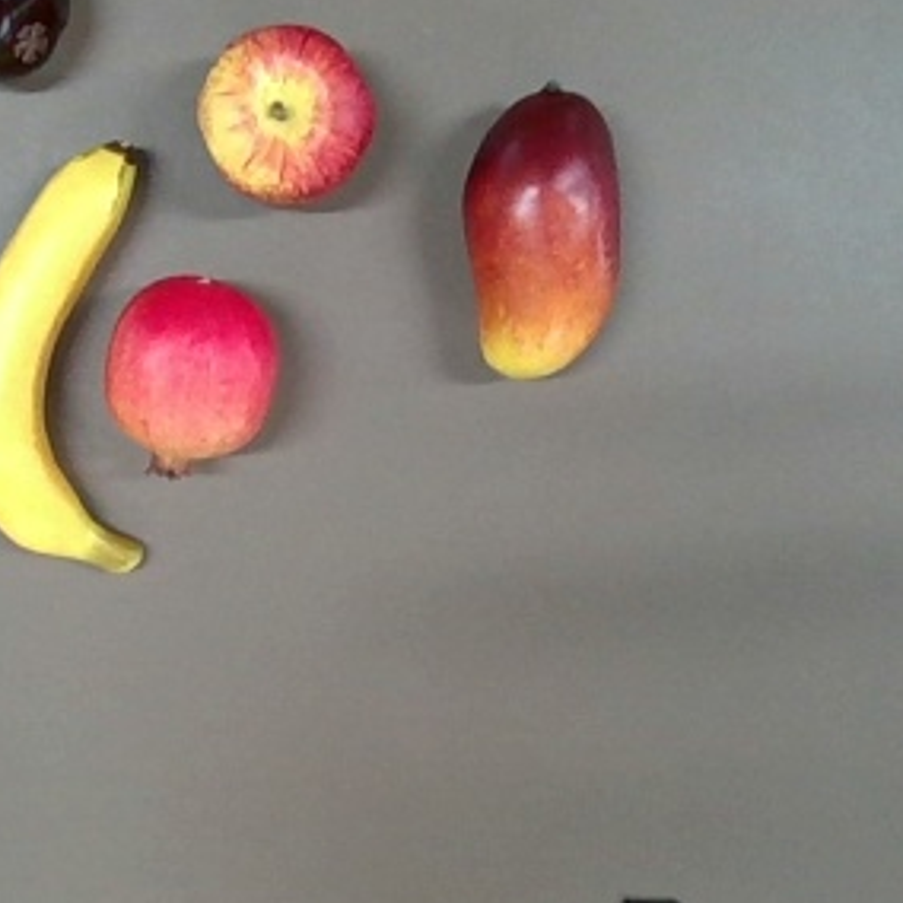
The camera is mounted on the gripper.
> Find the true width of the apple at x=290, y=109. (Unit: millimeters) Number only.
67
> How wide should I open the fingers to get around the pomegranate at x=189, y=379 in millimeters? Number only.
76
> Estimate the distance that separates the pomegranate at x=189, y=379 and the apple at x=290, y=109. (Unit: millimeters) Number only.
116
